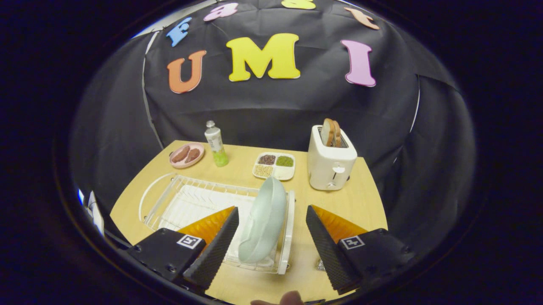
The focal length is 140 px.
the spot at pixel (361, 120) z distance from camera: 589 mm.
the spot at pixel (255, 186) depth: 459 mm.
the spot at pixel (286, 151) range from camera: 674 mm.
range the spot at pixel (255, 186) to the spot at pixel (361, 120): 627 mm.
